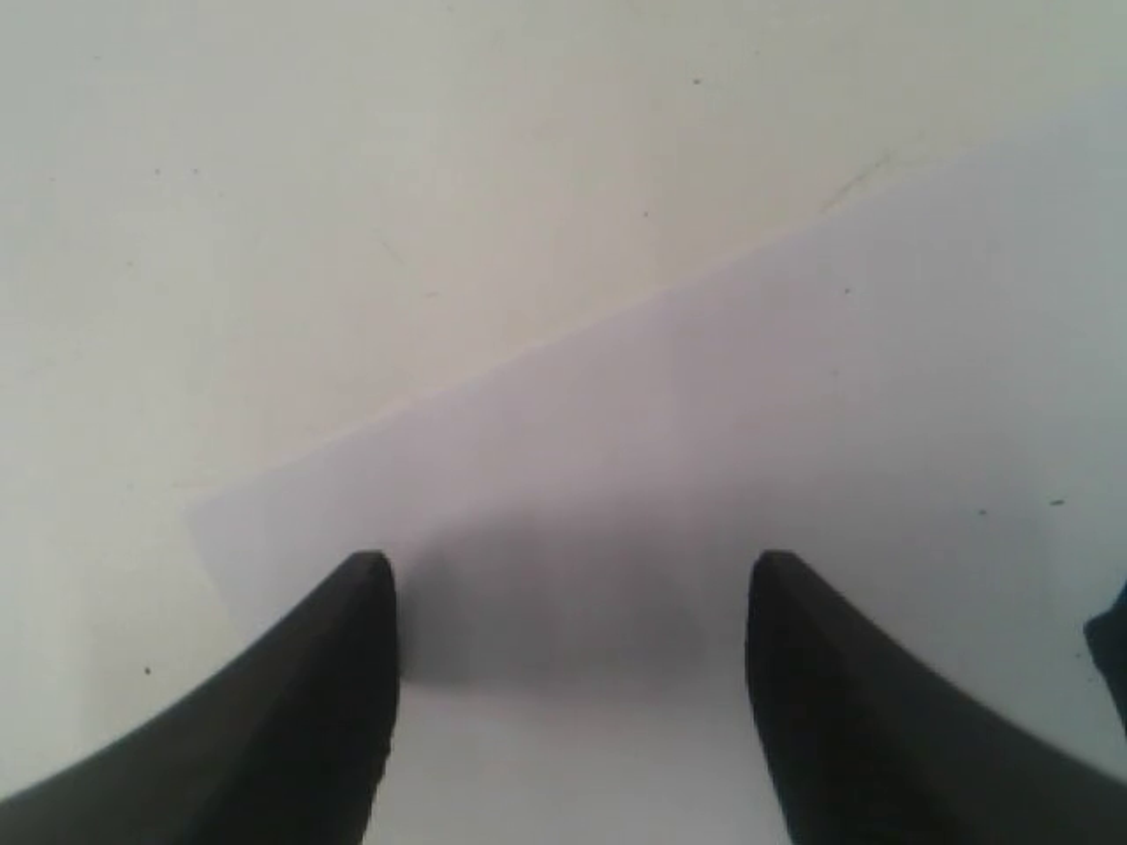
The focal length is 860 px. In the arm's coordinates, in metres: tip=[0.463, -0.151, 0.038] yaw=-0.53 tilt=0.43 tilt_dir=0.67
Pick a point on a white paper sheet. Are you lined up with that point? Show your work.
White paper sheet: pixel (877, 396)
Going straight down, the gripper lands at: (558, 597)
Gap right in the image ~ 0.051 m
Gap up in the image ~ 0.031 m
Image right, in the arm's axes = (cos(yaw), sin(yaw)) = (cos(-0.53), sin(-0.53)) = (0.863, -0.506)
Image up, in the arm's axes = (-sin(yaw), cos(yaw)) = (0.506, 0.863)
Move = gap right * image right + gap up * image up = 0.051 * (0.863, -0.506) + 0.031 * (0.506, 0.863) = (0.060, 0.001) m
Goal = tip + move = (0.463, -0.151) + (0.060, 0.001) = (0.523, -0.150) m
Distance to move = sqrt(0.060**2 + 0.001**2) = 0.060 m
Lined up (within 0.02 m)? 0.060 >= 0.02, so no
